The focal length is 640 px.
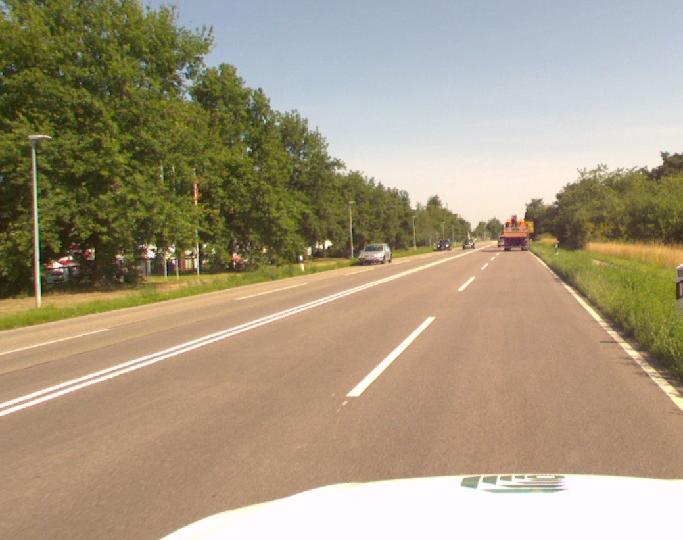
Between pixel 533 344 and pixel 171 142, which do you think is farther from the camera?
pixel 171 142

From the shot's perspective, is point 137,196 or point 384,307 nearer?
point 384,307

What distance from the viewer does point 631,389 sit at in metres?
5.84

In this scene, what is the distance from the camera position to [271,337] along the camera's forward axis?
10.6 m

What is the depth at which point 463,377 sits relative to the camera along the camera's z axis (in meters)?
6.88

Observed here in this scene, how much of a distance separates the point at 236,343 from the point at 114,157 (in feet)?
75.1

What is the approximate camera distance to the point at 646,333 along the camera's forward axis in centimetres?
828

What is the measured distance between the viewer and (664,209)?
48.1 metres

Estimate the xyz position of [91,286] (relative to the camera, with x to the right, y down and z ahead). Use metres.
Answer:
(-11.47, 0.67, 35.18)

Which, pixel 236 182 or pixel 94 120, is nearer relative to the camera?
pixel 94 120

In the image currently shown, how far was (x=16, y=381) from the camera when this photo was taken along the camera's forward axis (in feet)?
28.6

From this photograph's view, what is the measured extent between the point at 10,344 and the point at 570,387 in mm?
10662

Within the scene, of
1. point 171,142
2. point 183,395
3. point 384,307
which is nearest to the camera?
point 183,395

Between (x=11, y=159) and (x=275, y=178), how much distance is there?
754 inches

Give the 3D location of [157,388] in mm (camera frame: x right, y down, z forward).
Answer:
(-1792, 1207, 7470)

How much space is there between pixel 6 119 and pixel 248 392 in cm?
3317

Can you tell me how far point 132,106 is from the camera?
31965mm

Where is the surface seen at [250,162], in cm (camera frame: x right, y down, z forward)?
(-551, -705, 4484)

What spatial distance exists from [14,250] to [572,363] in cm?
2850

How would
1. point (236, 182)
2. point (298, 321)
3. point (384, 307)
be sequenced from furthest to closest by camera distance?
point (236, 182)
point (384, 307)
point (298, 321)

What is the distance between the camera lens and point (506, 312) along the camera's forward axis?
12469mm

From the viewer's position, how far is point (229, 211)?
49281 millimetres

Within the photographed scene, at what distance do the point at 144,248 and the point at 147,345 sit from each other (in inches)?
861
